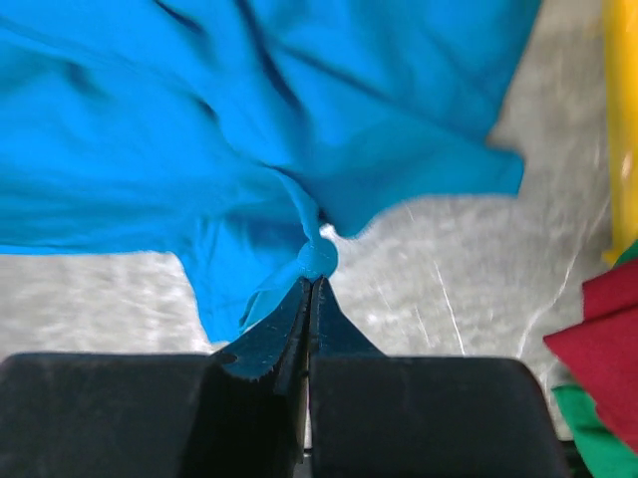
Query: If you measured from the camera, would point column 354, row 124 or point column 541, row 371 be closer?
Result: Point column 354, row 124.
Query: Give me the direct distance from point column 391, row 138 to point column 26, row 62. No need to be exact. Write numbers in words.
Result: Ten inches.
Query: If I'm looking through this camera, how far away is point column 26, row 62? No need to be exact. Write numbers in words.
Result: Ten inches.
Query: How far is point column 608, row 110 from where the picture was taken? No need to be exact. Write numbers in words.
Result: Eight inches.
